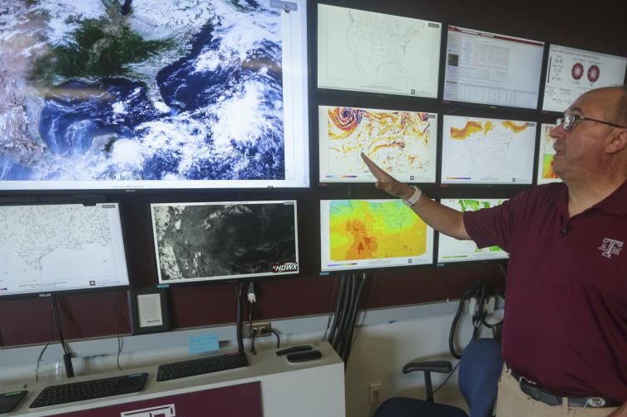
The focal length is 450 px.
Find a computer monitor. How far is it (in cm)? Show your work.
Pixel: (224, 239)
Opposite edges: (155, 243), (297, 238)
Apparent size = sqrt((297 - 155)^2 + (243 - 238)^2) = 142 px
True size: about 45.5 cm
Depth = focal length * true size / apparent size = 450 * 45.5 / 142 = 144.2 cm
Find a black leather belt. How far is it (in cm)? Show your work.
Pixel: (558, 400)
Opposite edges: (510, 375), (619, 405)
Apparent size = sqrt((619 - 510)^2 + (405 - 375)^2) = 113 px
True size: about 28.9 cm
Depth = focal length * true size / apparent size = 450 * 28.9 / 113 = 115.1 cm
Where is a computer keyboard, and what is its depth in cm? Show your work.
Pixel: (90, 390)
Opposite edges: (31, 403), (145, 380)
Apparent size = sqrt((145 - 31)^2 + (403 - 380)^2) = 116 px
True size: about 32.4 cm
Depth = focal length * true size / apparent size = 450 * 32.4 / 116 = 125.7 cm
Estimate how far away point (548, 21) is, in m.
1.736
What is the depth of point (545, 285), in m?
1.145
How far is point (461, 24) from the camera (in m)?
1.604
